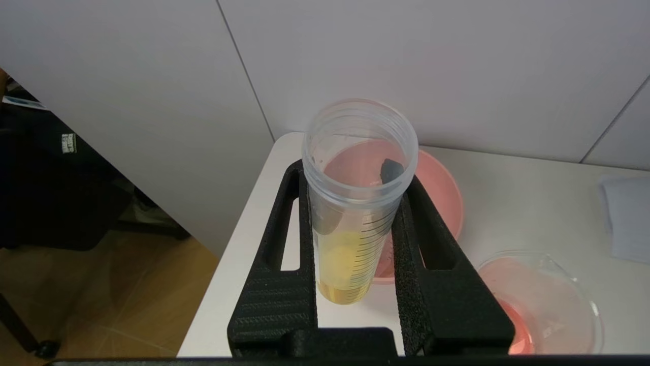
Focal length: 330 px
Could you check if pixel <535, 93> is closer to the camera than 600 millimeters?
Yes.
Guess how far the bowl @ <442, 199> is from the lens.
Depth: 323 millimeters.
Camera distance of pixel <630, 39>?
264 millimeters, roughly.
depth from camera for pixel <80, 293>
Roughly 1247 millimeters from the viewpoint.
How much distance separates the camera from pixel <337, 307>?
342 millimeters from the camera.
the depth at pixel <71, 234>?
It's 878 millimeters away.
